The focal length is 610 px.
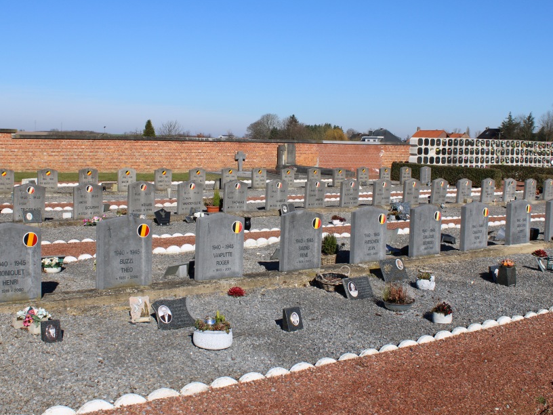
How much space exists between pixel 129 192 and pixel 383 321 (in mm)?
9350

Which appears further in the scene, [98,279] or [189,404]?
[98,279]

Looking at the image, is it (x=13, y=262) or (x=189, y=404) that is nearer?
(x=189, y=404)

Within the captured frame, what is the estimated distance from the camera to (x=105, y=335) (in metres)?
7.01

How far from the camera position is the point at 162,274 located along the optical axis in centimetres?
995

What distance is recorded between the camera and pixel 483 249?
12.2 m

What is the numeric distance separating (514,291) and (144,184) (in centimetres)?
953

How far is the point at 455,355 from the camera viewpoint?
6917 mm

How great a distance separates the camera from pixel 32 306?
7494 mm

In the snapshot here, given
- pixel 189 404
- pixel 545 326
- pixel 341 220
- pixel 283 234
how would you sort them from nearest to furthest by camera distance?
pixel 189 404 → pixel 545 326 → pixel 283 234 → pixel 341 220

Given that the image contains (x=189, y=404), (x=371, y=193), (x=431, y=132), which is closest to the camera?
(x=189, y=404)

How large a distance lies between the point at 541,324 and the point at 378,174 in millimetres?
24416

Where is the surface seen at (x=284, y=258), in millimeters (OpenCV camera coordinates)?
(134, 816, 9718)

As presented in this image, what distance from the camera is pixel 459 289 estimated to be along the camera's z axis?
986 cm

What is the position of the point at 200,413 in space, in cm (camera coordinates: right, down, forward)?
(-66, 179, 528)

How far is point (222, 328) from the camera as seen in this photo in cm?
682

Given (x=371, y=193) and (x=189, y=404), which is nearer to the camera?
(x=189, y=404)

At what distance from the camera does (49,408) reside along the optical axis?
5121 mm

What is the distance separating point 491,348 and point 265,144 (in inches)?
1144

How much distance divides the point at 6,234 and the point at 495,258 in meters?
9.03

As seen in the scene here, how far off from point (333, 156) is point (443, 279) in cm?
2729

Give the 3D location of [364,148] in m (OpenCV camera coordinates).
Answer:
(5.44, -3.62, 37.65)

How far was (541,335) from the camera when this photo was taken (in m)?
7.69
